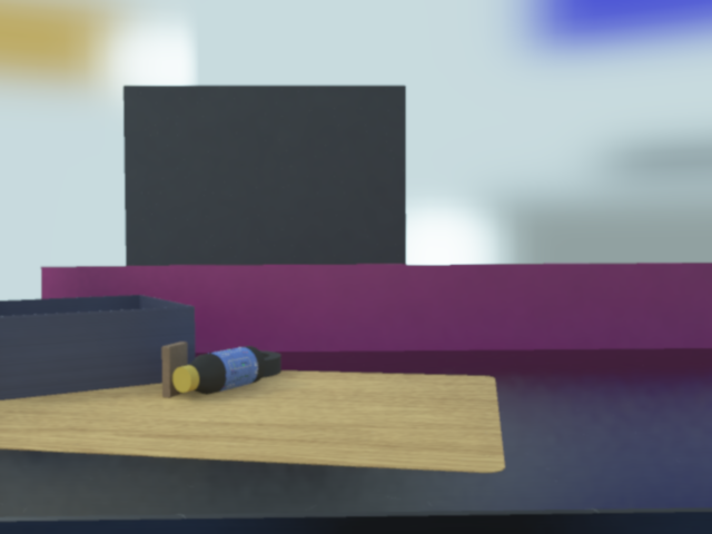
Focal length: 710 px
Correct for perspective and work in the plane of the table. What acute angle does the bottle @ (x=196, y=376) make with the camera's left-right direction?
approximately 58 degrees
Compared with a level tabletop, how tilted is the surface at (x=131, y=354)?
approximately 90 degrees
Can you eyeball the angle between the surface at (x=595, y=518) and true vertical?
approximately 1 degree
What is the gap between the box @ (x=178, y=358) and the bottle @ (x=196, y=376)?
approximately 6 mm
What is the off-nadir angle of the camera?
approximately 88 degrees
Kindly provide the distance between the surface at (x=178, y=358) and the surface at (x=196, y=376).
approximately 46 mm
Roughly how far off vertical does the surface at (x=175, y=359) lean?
approximately 0 degrees
